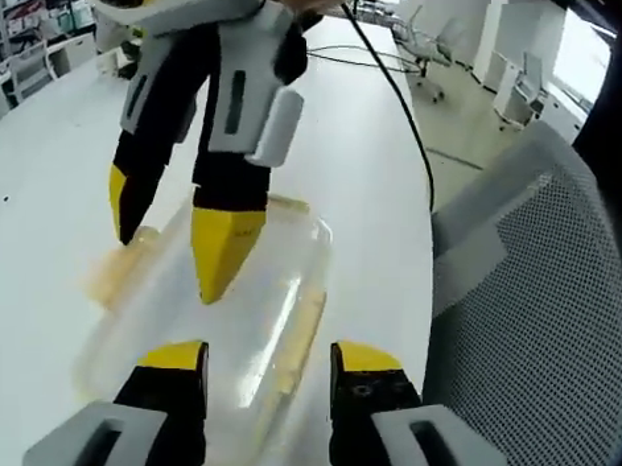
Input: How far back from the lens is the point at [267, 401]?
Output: Roughly 16.7 centimetres.
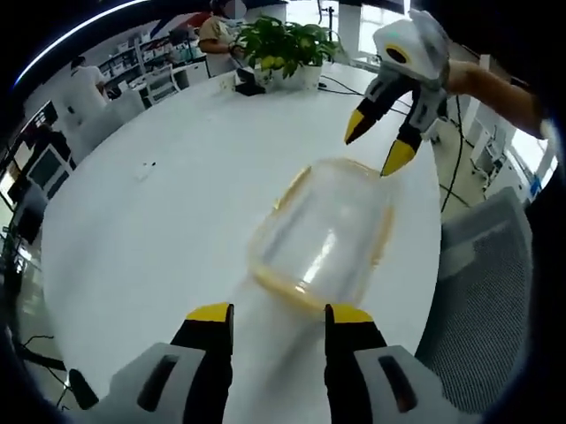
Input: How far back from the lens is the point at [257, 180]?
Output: Roughly 29.9 centimetres.
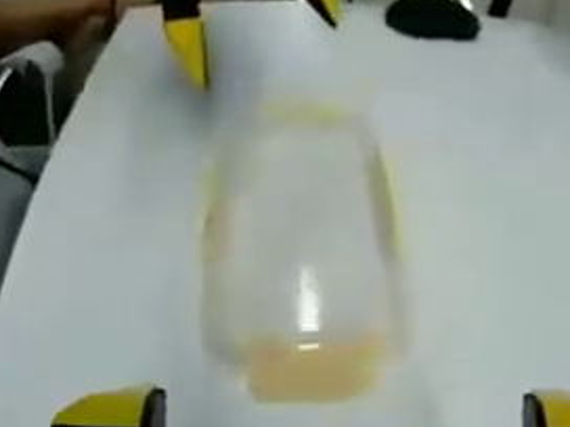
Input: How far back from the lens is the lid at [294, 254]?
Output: Roughly 24.8 centimetres.
